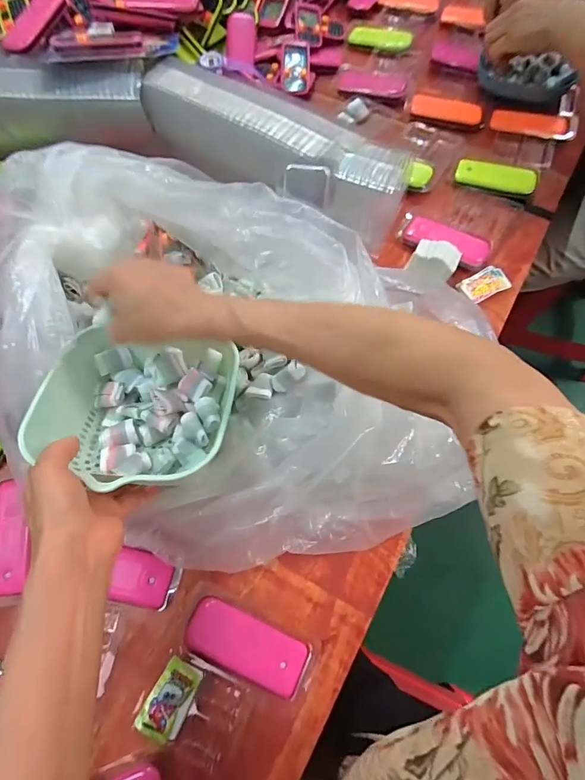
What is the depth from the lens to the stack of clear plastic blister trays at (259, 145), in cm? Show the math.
Edge pixels: (142, 82), (399, 210)
True size parallel to the image plane ≈ 34.3 cm
Size in the image = √((399 - 142)² + (210 - 82)²) = 287 px
Focal length ≈ 410 px
Distance = focal length · true size / size in the image = 410 · 34.3 / 287 = 49.0 cm
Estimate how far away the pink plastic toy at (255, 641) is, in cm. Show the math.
Edge pixels: (189, 619), (302, 676)
True size parallel to the image plane ≈ 11.3 cm
Size in the image = √((302 - 189)² + (676 - 619)²) = 127 px
Distance = focal length · true size / size in the image = 410 · 11.3 / 127 = 36.5 cm
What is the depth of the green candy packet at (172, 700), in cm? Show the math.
Edge pixels: (189, 663), (149, 738)
True size parallel to the image plane ≈ 7.1 cm
Size in the image = √((189 - 149)² + (738 - 663)²) = 85 px
Distance = focal length · true size / size in the image = 410 · 7.1 / 85 = 34.2 cm
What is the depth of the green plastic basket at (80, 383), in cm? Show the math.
Edge pixels: (26, 412), (230, 412)
True size parallel to the image plane ≈ 18.4 cm
Size in the image = 230 - 26 = 204 px
Distance = focal length · true size / size in the image = 410 · 18.4 / 204 = 37.0 cm
